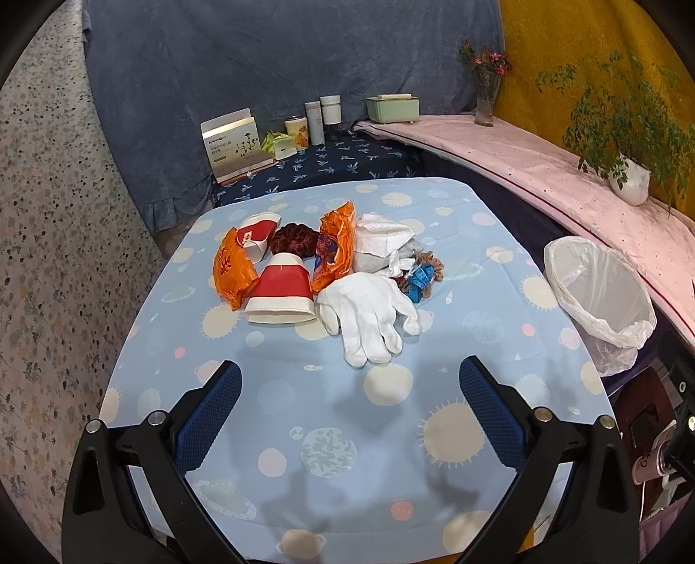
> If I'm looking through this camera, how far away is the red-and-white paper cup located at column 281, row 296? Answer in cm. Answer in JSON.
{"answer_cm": 31.5}
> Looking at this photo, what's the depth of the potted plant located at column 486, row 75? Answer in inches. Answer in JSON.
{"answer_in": 31.8}
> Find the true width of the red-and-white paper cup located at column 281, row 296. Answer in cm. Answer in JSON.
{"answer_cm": 7.2}
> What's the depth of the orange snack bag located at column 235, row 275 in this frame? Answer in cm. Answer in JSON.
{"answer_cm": 32.7}
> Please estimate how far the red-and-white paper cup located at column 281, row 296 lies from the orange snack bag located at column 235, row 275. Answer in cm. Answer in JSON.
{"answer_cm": 7.3}
